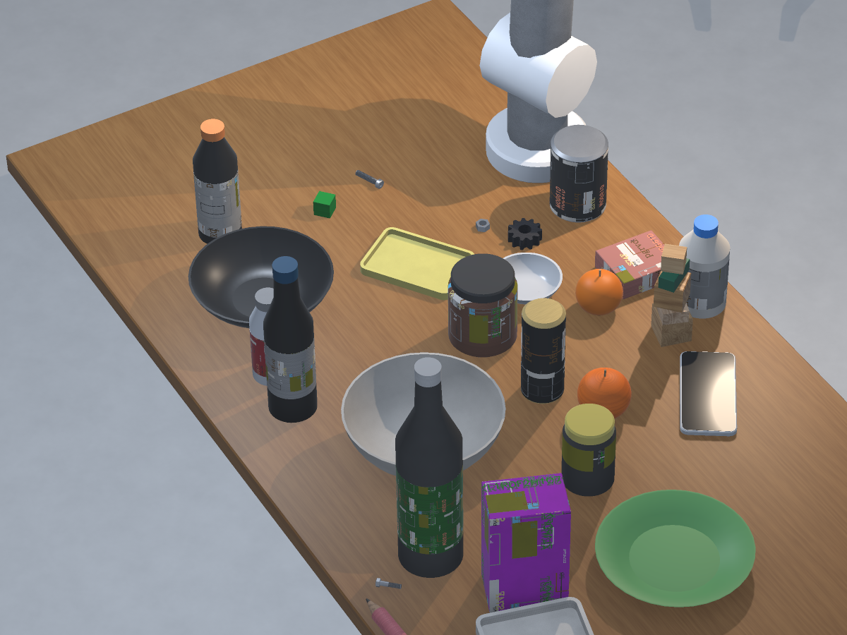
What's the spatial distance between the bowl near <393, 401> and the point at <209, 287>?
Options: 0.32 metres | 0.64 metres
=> 0.32 metres
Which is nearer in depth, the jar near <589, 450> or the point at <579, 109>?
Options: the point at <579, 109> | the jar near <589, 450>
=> the jar near <589, 450>
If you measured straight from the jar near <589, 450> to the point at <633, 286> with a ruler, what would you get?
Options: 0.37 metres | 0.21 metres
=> 0.37 metres
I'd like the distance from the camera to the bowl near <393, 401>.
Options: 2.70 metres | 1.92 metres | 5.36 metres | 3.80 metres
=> 3.80 metres
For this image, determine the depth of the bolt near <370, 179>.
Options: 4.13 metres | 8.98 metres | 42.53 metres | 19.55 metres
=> 4.13 metres
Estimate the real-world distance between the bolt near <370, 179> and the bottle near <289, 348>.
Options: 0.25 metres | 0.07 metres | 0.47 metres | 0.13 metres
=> 0.47 metres
